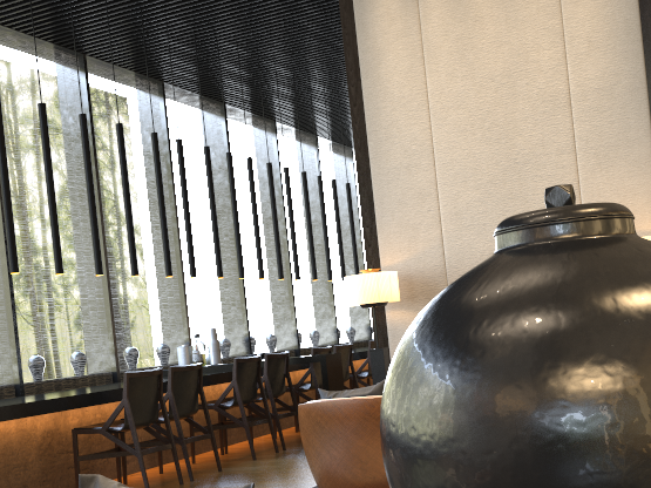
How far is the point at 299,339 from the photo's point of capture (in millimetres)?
14465

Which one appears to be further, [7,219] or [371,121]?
[371,121]

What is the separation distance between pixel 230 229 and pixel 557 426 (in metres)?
12.4

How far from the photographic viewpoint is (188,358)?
9722mm

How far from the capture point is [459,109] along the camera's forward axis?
746 cm

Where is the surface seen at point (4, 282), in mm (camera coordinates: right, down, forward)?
(-2762, 321, 8781)

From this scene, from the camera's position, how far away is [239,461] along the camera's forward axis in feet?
26.6

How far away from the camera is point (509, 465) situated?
2.21 feet

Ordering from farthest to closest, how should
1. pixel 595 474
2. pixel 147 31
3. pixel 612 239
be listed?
pixel 147 31
pixel 612 239
pixel 595 474

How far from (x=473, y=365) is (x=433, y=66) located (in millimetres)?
7001

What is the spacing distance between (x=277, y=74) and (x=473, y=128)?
503cm

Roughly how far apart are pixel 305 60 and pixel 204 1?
2.47 metres

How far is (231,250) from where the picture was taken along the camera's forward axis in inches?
512

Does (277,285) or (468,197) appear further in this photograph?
(277,285)

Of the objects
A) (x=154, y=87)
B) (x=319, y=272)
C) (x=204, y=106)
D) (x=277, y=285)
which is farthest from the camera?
(x=319, y=272)

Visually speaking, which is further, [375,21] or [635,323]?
[375,21]

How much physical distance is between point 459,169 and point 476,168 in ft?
0.41

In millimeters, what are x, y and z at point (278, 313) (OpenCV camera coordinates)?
(-650, 968, 14367)

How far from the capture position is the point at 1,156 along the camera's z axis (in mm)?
7118

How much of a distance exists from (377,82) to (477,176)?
102cm

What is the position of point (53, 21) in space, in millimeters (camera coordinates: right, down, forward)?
(-2404, -1954, 9262)

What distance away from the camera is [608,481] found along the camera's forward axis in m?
0.65

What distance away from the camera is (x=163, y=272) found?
11635 millimetres
